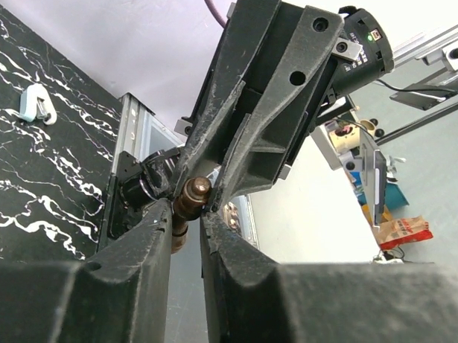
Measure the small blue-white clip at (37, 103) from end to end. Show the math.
Actual size ≈ 4.8 cm
Edge pixels: (20, 102), (52, 105)
Size in pixels = √((52 − 20)² + (105 − 102)²) = 32 px
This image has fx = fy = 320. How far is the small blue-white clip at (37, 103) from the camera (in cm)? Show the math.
Depth = focal length × actual size / size in pixels = 320 × 4.8 / 32 = 48.0 cm
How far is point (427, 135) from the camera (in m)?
2.735
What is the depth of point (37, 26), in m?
0.628
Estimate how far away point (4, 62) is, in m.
0.526
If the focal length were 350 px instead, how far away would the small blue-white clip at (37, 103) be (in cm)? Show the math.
Depth = focal length × actual size / size in pixels = 350 × 4.8 / 32 = 52.5 cm
